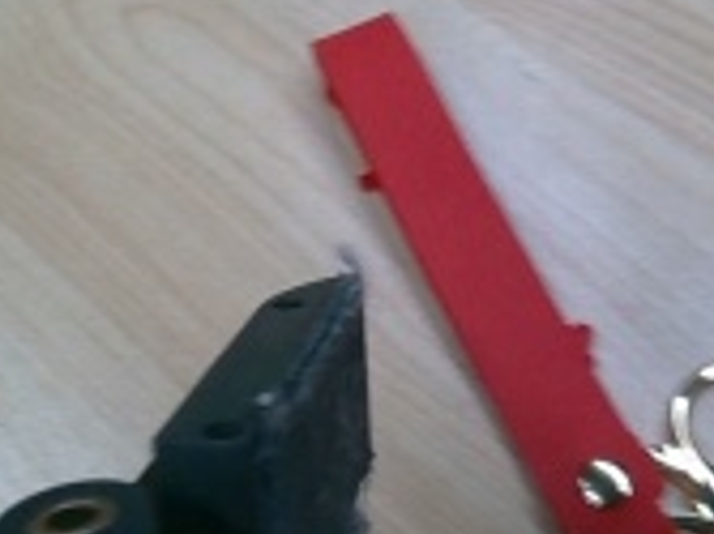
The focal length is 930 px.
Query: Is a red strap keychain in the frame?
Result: yes
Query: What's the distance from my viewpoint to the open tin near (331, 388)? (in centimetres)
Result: not in this picture
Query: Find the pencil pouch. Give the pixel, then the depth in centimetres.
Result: can't see any pencil pouch
